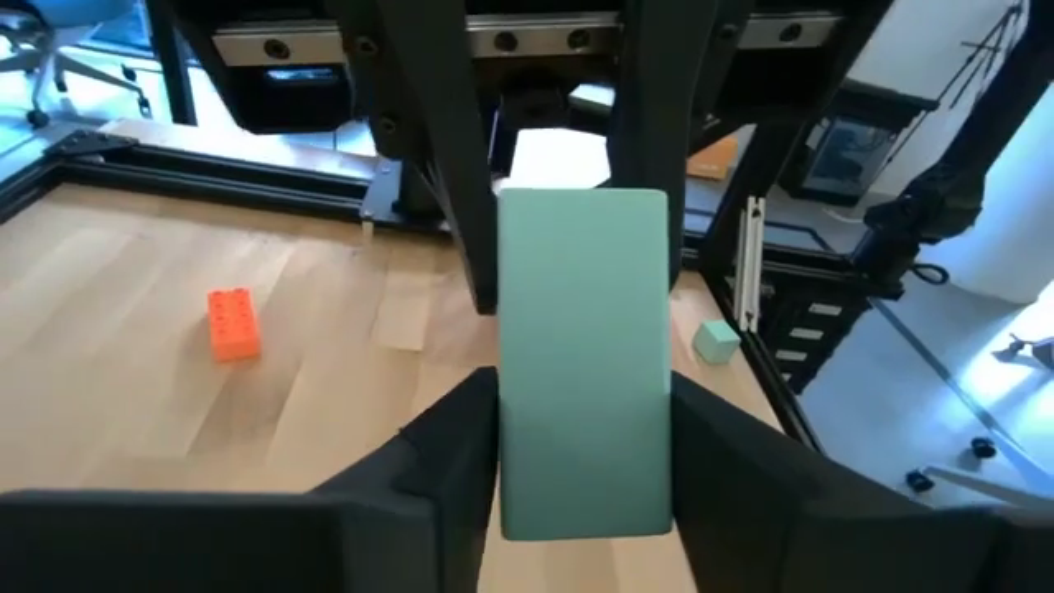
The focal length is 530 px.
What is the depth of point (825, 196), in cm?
328.9
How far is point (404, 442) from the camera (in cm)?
7.2
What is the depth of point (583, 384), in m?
0.092
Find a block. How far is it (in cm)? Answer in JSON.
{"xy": [583, 270], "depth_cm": 9.4}
